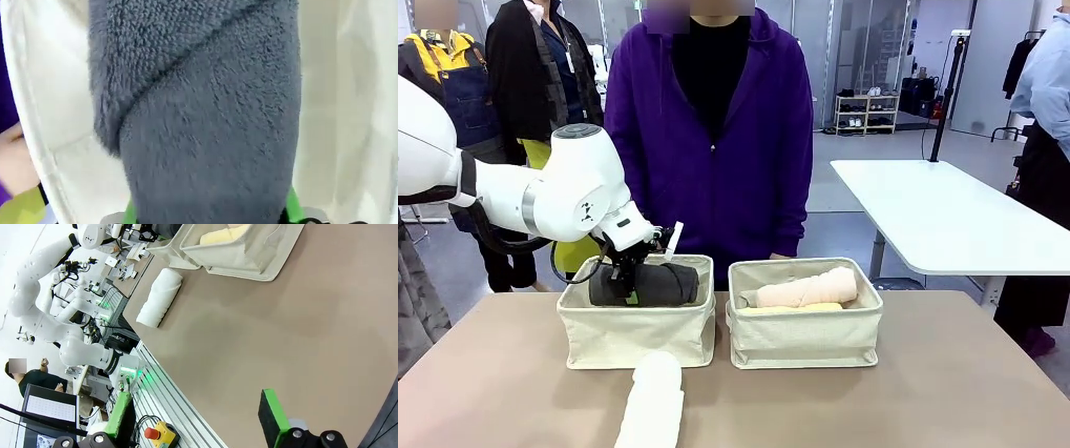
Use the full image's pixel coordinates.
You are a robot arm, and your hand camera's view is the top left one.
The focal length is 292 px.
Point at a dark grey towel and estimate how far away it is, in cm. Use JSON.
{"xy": [202, 112], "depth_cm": 8.4}
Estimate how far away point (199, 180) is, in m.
0.091
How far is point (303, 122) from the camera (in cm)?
23.9
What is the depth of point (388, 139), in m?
0.114
